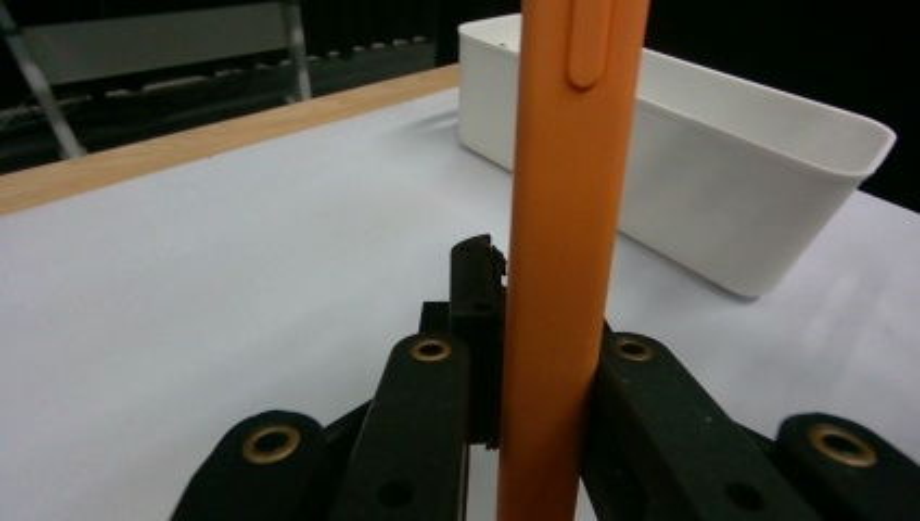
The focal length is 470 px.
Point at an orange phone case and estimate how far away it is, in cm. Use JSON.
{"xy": [582, 35], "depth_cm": 5.3}
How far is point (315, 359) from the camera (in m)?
0.234
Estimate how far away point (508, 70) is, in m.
0.332
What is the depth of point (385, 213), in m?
0.329
